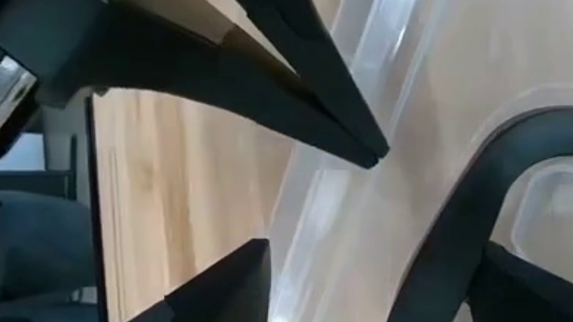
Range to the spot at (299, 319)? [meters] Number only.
0.173

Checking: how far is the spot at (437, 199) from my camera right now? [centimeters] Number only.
12.7

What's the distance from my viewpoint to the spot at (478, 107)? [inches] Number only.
4.6

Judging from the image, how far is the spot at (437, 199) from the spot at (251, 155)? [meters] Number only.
0.093

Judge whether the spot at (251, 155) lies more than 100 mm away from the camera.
Yes

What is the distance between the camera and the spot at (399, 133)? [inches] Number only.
5.4

